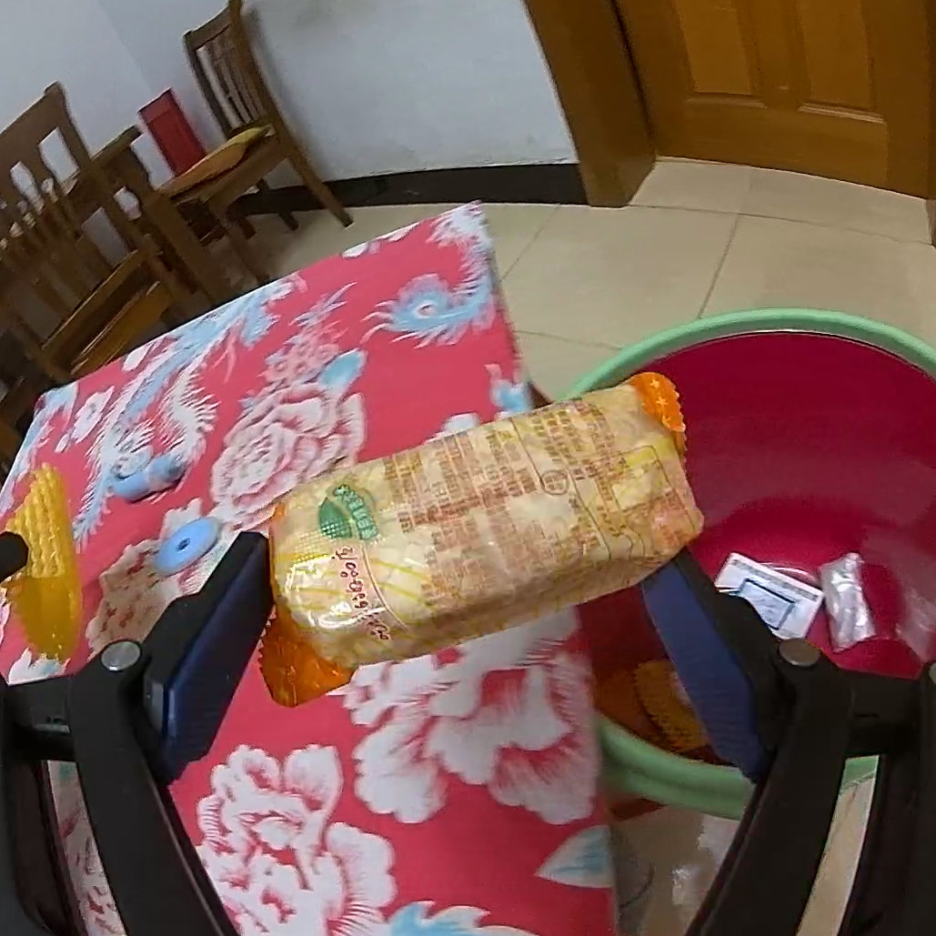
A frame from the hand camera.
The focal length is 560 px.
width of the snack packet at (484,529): 4 cm
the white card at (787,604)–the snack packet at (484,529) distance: 39 cm
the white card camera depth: 36 cm
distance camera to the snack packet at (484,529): 10 cm
